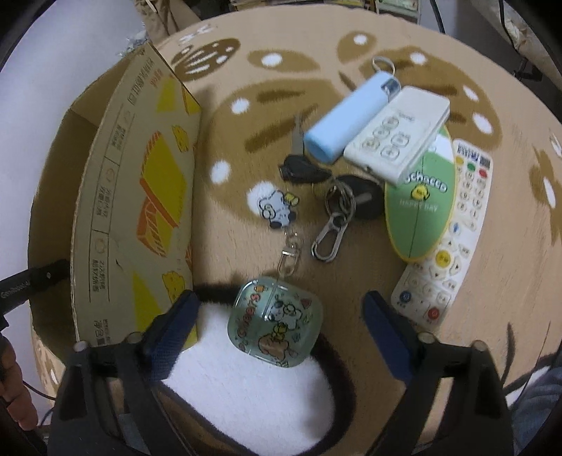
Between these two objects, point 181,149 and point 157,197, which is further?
point 181,149

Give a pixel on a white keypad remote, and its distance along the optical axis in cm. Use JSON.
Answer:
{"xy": [397, 133], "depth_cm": 12.7}

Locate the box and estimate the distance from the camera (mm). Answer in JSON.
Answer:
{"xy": [140, 196], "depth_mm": 115}

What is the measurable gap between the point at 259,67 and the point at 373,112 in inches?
5.88

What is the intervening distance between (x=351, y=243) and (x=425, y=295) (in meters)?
0.063

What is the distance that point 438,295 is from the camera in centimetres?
10.5

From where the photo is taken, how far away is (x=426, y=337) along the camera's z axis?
0.212 feet

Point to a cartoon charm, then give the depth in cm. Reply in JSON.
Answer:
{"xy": [277, 207], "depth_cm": 16.0}

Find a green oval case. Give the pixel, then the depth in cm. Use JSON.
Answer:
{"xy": [422, 196], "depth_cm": 11.9}

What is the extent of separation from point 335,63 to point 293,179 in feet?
0.507

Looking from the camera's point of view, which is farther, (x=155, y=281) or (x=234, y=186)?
(x=234, y=186)

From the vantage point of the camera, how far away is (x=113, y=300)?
0.277 feet

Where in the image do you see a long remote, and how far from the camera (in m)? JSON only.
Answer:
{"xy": [453, 238], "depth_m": 0.108}

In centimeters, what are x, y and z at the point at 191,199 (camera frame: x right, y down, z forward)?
(-7.8, -2.9, 17.9)

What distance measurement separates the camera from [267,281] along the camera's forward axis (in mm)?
129

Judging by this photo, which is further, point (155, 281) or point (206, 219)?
point (206, 219)

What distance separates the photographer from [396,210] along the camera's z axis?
4.85 inches

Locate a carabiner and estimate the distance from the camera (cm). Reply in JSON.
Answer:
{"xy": [326, 238], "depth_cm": 14.6}

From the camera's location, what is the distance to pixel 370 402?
11.1 centimetres

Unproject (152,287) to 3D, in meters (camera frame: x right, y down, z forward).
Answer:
(-0.081, 0.034, 0.118)

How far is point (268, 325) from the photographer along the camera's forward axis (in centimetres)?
12.1

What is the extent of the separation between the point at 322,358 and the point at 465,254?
0.391 feet

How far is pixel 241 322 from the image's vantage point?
126mm
